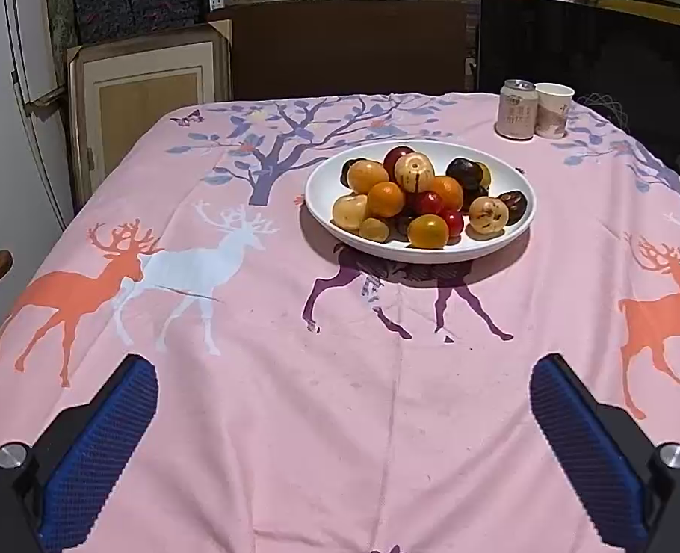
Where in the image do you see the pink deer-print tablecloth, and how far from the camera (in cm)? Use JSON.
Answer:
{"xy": [387, 412], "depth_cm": 30.7}

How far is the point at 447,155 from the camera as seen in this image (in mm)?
579

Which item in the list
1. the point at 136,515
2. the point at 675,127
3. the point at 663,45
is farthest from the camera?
the point at 675,127

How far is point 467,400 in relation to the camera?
0.311 m

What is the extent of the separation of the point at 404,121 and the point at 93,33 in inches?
56.86

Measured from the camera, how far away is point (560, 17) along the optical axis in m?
1.258

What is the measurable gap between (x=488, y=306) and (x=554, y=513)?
20.0 centimetres

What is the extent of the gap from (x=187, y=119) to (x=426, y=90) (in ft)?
3.256

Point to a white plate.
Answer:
[512,230]

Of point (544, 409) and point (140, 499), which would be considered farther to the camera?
point (140, 499)

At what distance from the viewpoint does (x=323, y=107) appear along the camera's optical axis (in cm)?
79.8

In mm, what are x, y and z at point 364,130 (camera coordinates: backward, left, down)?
(-721, -40, -237)

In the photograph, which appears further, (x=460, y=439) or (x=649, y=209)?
(x=649, y=209)

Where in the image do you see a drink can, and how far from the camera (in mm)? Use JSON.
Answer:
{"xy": [516, 109], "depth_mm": 662}

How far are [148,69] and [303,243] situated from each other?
1.305 metres

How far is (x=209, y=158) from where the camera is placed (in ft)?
2.113

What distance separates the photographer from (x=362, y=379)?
1.089 ft

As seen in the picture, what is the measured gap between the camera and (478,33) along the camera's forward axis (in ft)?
4.559

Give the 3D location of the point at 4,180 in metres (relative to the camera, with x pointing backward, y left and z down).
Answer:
(-1.211, 1.118, -0.290)

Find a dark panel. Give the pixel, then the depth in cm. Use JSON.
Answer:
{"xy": [587, 69], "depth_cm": 135.7}

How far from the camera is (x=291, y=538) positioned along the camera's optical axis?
0.230 m

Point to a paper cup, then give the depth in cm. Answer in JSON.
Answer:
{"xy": [553, 109], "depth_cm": 66.7}
